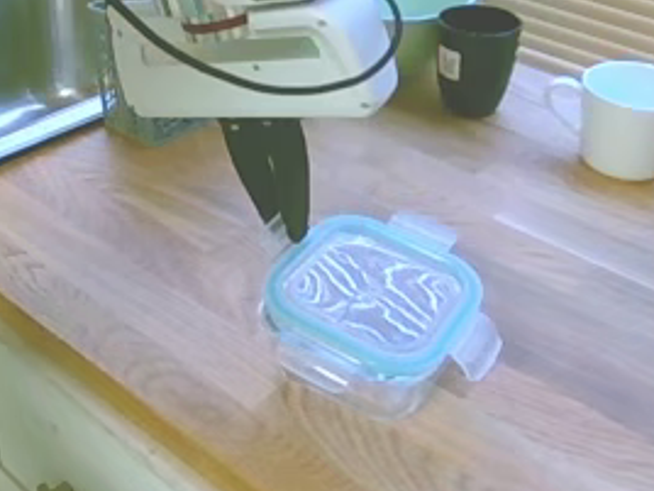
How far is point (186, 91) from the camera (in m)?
0.63
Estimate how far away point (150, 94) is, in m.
0.65
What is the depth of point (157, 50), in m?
0.63
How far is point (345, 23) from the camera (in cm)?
53.8
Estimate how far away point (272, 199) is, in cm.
65.0
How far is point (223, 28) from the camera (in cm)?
57.5
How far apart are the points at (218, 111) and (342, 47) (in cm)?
12.7
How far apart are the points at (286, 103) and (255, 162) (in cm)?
6.6
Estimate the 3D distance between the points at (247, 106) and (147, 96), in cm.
8.4
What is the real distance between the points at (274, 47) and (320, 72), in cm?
3.5
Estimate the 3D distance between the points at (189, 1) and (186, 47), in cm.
6.2
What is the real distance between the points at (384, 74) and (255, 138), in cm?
11.1
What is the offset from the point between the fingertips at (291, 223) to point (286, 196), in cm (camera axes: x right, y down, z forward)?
-0.4, -2.0, -2.6
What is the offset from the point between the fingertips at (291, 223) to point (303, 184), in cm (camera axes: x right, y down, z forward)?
0.8, -2.8, -1.6
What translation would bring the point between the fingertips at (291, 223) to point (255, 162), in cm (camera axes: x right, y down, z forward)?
-2.5, -4.3, -2.6
